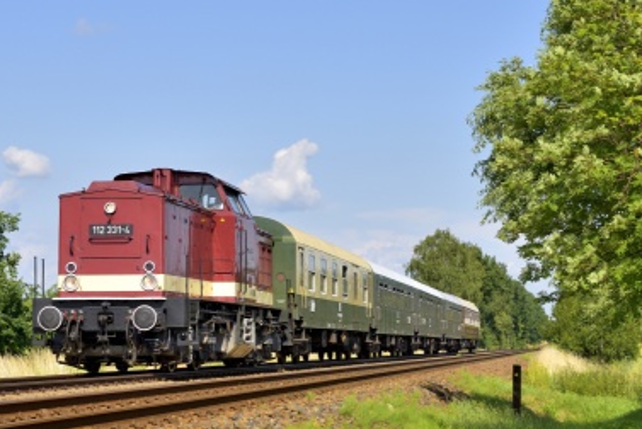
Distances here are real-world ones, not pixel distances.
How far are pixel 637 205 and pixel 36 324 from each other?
12.7m

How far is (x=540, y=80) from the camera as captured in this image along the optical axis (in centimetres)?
1832

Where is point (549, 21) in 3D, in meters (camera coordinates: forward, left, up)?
(33.59, -6.92, 5.86)

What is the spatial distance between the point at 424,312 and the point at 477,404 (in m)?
31.9

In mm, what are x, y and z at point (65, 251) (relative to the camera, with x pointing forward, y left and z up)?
(24087, 5483, -784)

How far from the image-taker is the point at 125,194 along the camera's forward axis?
23831 mm

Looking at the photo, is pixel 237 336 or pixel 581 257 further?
pixel 237 336

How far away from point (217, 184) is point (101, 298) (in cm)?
551

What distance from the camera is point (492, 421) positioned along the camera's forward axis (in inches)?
831

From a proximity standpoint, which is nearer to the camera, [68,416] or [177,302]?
[68,416]

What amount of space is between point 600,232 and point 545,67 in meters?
3.16

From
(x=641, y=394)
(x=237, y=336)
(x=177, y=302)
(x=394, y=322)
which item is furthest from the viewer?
(x=394, y=322)

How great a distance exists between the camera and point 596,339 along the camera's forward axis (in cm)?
5341

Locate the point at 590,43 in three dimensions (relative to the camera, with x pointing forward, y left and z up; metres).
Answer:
(19.33, -4.70, 2.99)

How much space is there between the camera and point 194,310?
24379 mm

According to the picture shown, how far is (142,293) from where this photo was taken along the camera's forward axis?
2314 cm

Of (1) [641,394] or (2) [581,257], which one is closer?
(2) [581,257]

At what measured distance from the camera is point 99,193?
24.1m

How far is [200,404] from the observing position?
16105 millimetres

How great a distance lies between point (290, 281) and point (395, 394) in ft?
31.2

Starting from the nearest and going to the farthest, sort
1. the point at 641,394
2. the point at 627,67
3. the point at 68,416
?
the point at 68,416
the point at 627,67
the point at 641,394

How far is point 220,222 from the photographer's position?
2706 centimetres

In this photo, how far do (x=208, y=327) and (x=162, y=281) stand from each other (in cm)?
262
